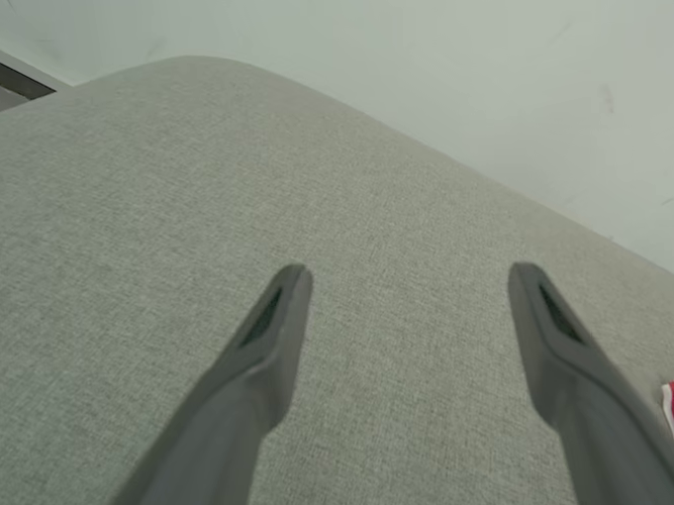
distance to the spot at 74,43 minus distance to the spot at 147,172: 20.9 inches.
depth to the spot at 444,72: 25.4 inches.
the spot at 542,184/the spot at 313,441 closer to camera: The spot at 313,441.
front-most of the spot at 352,52, the spot at 268,79: The spot at 268,79.
distance between the spot at 542,184 and the spot at 268,79: 17.2 inches.
3D dist the spot at 444,72 to the spot at 147,172: 19.1 inches.
